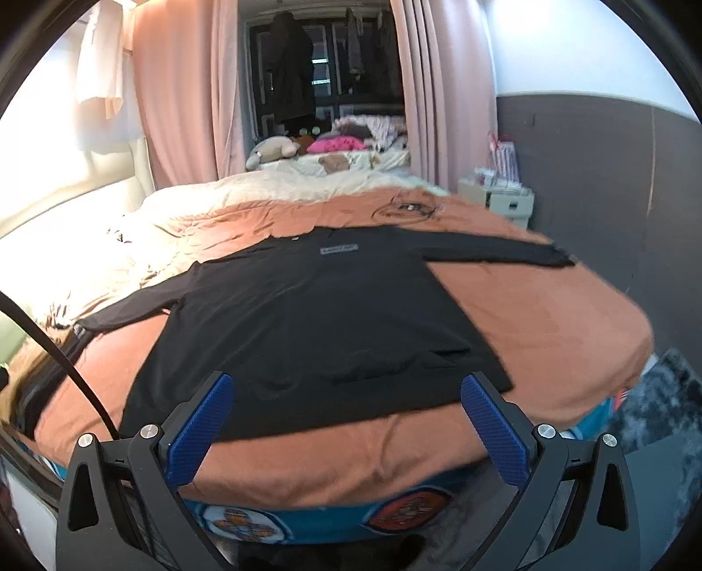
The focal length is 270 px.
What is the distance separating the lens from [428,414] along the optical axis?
1.048 feet

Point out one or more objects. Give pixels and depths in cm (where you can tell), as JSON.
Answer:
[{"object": "white box", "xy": [505, 200], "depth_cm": 143.9}, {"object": "coiled cable", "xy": [406, 209]}]

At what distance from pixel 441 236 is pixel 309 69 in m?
1.796

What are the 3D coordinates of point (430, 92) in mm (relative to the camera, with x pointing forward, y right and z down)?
(1386, 559, -1303)

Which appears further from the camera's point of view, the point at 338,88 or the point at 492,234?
the point at 338,88

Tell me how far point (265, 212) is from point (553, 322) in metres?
1.130

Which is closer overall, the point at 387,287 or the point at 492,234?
the point at 387,287

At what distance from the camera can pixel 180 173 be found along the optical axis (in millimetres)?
1367

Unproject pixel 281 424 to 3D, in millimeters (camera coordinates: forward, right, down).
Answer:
(318, -82, 172)

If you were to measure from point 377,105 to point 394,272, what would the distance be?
2.305 m

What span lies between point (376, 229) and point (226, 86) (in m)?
1.227

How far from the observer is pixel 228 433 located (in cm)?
30.7

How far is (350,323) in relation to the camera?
497 millimetres

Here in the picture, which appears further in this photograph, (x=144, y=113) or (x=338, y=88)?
(x=338, y=88)

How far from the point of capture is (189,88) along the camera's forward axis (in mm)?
1053

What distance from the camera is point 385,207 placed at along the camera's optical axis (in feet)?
3.658

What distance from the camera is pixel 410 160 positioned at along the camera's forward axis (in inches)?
68.08

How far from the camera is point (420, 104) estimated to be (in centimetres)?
144.0
